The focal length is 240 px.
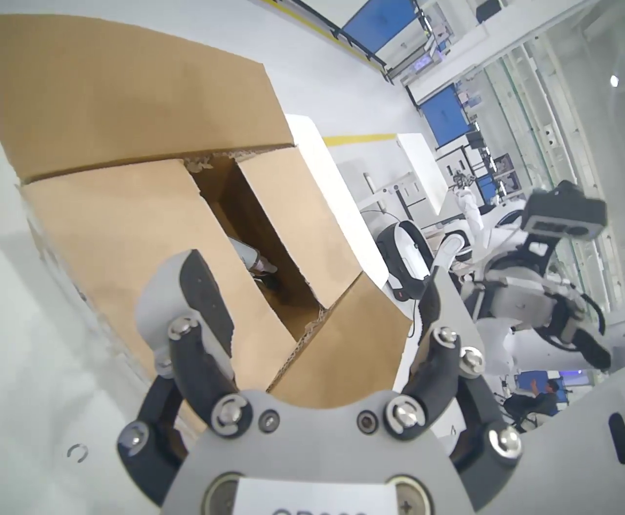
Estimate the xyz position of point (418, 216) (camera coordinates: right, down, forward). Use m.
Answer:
(1.286, -0.533, 2.981)

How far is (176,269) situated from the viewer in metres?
0.089

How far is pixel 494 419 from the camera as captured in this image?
0.063 m

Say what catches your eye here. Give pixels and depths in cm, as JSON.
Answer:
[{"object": "white label", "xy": [318, 497], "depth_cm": 4.5}, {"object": "grey plate", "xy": [318, 438], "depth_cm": 5.5}]

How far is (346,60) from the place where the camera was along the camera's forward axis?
3182mm

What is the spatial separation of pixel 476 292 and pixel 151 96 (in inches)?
14.43

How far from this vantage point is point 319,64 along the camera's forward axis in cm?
250.5

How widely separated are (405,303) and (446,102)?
16.254ft

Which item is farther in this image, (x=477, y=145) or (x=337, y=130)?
(x=477, y=145)

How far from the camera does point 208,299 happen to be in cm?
9.4

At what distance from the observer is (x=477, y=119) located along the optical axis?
5.087 m

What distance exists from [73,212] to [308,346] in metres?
0.233

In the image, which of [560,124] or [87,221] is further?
[560,124]

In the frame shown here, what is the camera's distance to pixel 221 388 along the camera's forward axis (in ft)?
0.220

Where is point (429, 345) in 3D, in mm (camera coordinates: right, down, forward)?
(39, 31, 82)

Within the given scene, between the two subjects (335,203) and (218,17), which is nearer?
(335,203)

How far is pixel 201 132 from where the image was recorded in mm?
232

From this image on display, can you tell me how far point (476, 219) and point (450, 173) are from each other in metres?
1.193
